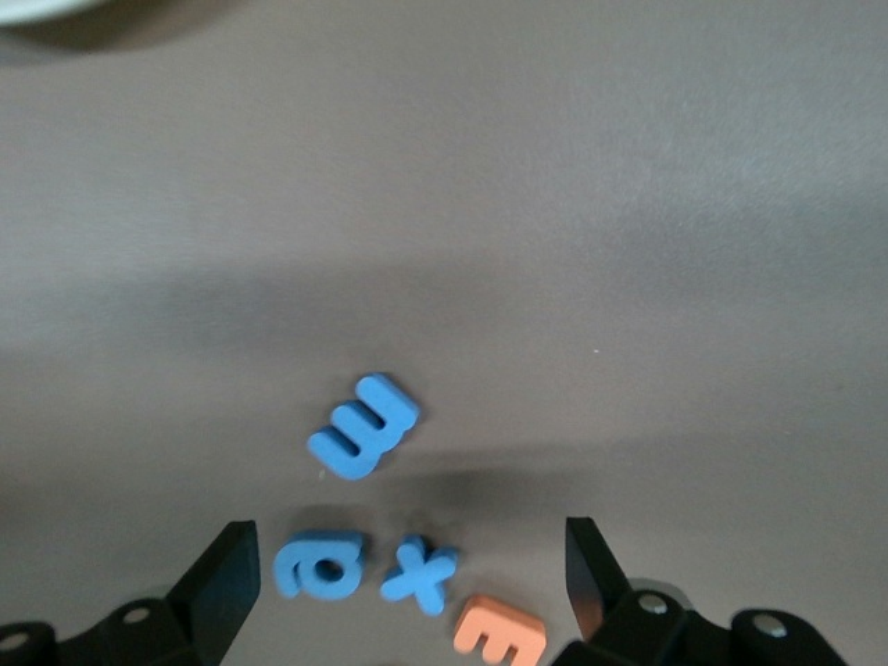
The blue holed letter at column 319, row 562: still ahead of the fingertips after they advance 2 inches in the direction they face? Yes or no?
no
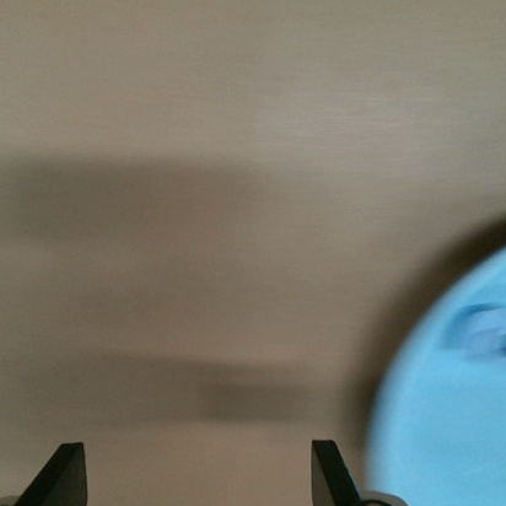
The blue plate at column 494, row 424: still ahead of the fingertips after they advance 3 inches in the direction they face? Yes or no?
no
